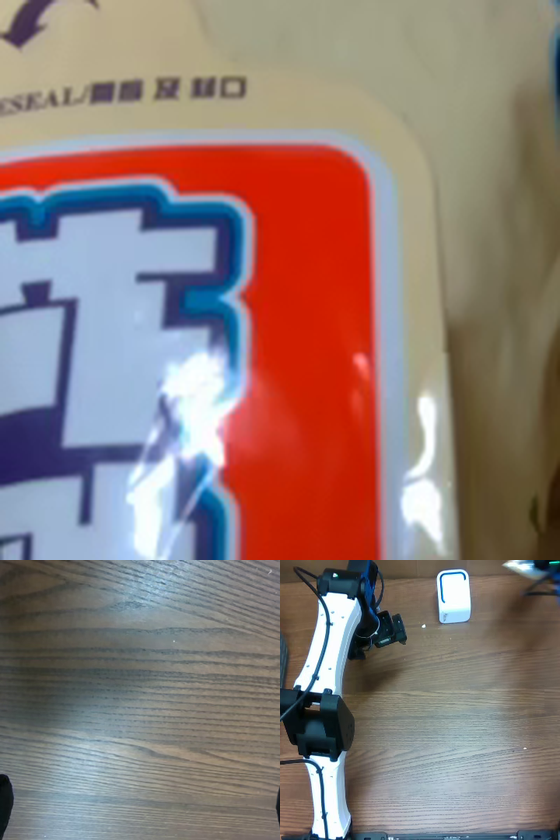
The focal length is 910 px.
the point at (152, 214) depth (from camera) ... 0.06m.
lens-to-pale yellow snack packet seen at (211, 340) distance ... 0.06m.
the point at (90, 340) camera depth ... 0.06m.
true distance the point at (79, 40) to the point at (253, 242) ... 0.02m.
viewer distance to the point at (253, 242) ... 0.06m.
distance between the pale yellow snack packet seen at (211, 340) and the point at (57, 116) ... 0.02m.
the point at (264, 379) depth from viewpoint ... 0.06m.
